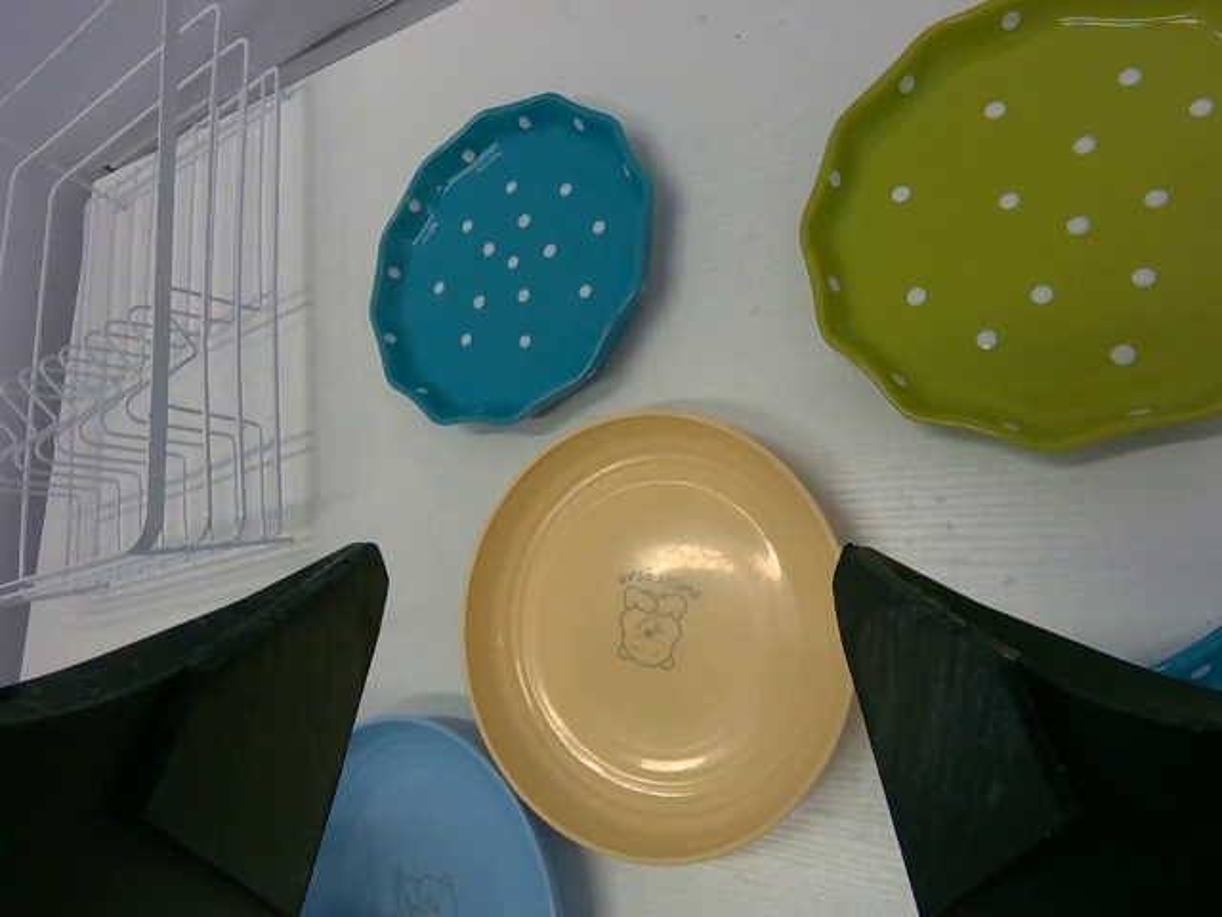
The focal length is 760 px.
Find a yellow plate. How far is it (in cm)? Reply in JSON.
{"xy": [659, 673], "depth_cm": 35.3}
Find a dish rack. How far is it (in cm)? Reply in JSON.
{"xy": [188, 228], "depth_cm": 64.4}
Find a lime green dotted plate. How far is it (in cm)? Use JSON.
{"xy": [1012, 239], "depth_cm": 30.2}
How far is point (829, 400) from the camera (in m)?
0.337
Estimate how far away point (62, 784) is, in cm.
6.4
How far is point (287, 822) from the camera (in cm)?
10.6
